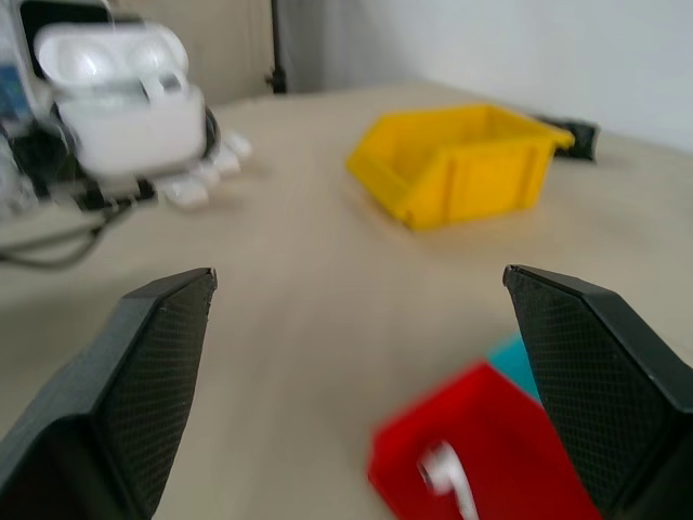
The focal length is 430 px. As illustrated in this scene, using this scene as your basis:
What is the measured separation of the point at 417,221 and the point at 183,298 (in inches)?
13.13

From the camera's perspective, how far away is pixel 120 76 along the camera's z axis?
0.156 m

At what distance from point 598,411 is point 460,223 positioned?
0.388 m

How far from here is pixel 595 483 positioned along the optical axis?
0.070 metres

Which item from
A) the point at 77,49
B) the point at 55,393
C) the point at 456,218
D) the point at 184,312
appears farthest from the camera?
the point at 456,218

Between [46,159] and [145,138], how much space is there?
0.041 m

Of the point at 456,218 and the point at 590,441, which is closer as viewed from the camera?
the point at 590,441

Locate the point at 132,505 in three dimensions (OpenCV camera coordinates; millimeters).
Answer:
(-31, 36, 62)

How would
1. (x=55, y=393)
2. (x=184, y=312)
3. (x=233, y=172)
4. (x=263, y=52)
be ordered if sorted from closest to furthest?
(x=55, y=393) < (x=184, y=312) < (x=233, y=172) < (x=263, y=52)

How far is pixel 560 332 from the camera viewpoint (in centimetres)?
7.9

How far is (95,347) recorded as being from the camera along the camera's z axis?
65mm

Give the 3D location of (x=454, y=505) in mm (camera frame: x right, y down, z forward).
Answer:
(53, 114, 198)

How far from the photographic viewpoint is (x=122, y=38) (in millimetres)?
155

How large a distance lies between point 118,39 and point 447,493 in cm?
23.9

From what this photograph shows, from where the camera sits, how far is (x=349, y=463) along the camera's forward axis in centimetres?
22.5

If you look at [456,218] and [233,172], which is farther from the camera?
[233,172]

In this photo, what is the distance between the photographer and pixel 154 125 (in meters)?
0.159

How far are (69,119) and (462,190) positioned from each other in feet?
1.049

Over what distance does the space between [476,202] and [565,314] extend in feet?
1.145

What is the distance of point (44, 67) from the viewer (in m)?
0.147

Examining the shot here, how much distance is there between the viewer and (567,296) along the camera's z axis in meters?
0.077

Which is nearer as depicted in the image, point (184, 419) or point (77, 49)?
point (184, 419)

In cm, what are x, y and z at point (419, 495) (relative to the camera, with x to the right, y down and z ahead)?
(3.8, 11.3, 20.3)
